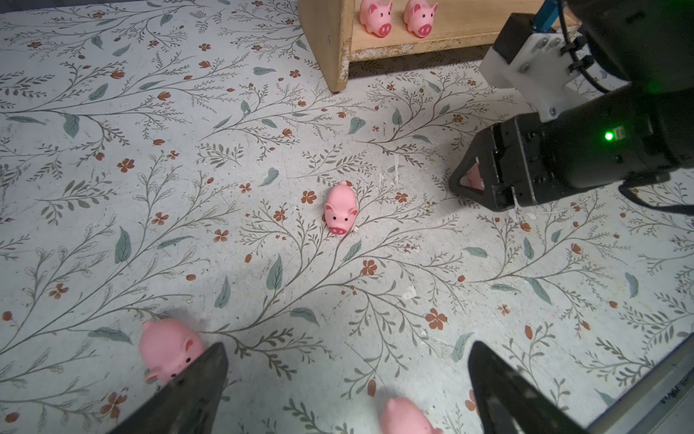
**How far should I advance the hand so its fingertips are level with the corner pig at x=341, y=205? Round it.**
approx. 16 centimetres

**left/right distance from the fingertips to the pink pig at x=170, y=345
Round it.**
left by 12 centimetres

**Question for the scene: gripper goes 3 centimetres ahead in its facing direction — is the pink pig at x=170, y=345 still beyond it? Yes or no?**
yes

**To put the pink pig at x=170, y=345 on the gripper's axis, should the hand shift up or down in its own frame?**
down

